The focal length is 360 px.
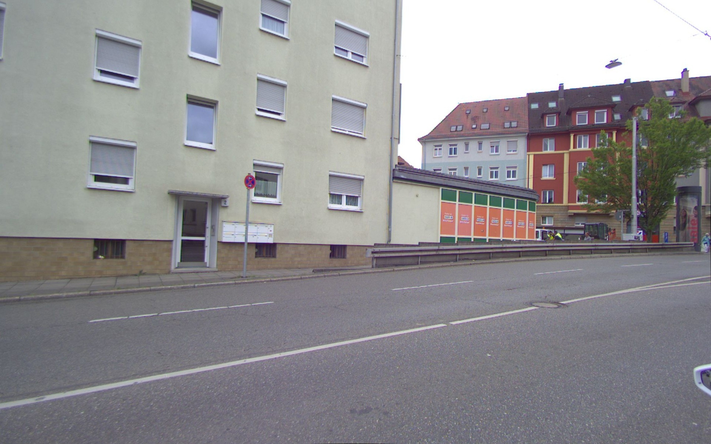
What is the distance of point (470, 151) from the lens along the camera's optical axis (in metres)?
50.9

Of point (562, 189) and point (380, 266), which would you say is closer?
point (380, 266)

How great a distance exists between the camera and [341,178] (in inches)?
574

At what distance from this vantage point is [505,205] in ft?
65.8

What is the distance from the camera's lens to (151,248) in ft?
35.7

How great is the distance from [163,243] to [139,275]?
4.17 feet

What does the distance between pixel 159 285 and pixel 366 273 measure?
5650mm

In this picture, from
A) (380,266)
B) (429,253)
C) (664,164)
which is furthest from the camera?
(664,164)

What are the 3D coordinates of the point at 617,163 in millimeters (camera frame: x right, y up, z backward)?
(21520, 4886, -30291)

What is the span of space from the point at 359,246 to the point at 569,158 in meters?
41.7

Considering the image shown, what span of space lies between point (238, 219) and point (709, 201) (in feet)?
170

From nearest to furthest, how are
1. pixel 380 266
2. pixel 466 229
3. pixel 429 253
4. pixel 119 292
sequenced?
pixel 119 292, pixel 380 266, pixel 429 253, pixel 466 229

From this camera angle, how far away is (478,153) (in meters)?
50.6

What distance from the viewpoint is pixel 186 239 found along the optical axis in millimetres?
13504

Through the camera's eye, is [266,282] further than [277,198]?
No

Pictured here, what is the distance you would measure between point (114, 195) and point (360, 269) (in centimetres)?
761

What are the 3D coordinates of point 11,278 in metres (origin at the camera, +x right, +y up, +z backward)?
(-8.77, -1.31, -9.22)

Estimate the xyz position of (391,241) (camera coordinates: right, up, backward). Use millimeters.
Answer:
(1249, -614, -13584)

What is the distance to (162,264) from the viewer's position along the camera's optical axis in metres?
11.1

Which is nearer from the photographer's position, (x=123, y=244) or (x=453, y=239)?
(x=123, y=244)

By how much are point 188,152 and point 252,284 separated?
16.1 ft

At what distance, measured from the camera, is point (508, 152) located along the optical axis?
49.1 meters

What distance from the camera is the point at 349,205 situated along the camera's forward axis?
48.6 ft
